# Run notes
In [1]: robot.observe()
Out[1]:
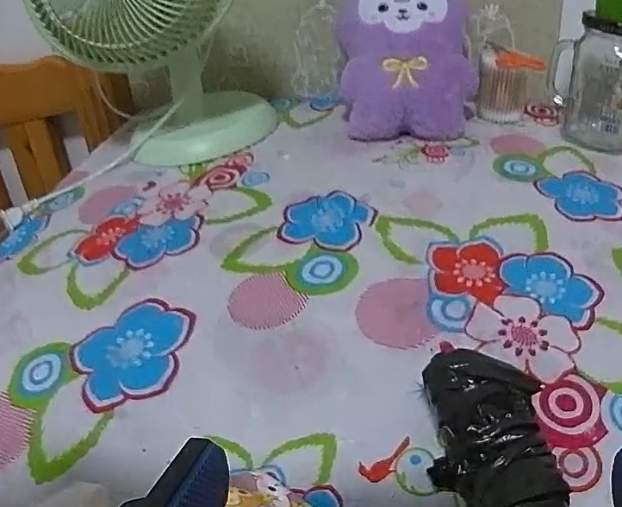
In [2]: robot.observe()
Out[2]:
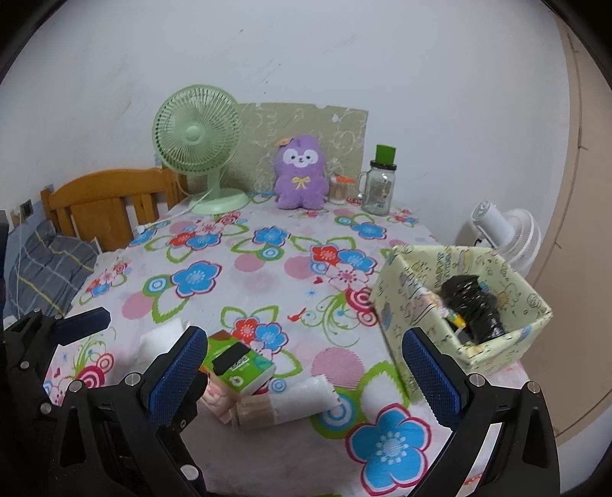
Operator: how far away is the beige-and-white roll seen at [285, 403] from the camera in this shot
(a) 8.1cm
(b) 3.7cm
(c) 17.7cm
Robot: c
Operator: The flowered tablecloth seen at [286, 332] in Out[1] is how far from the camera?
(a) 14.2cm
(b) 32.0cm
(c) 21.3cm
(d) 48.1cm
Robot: b
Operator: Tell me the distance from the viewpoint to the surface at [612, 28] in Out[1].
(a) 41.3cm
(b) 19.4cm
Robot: a
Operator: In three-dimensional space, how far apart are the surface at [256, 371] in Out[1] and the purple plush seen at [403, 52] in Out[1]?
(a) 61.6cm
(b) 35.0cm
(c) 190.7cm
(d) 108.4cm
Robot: b
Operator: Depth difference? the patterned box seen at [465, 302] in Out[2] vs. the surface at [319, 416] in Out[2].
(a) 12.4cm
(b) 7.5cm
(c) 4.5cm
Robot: c
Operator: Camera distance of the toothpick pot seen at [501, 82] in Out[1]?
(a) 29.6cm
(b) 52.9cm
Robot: b
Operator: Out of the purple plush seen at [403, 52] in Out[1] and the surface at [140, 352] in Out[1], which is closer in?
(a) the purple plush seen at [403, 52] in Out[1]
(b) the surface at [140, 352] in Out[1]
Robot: b
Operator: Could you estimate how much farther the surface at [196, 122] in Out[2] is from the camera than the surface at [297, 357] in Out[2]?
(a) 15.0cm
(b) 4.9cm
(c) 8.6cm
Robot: a
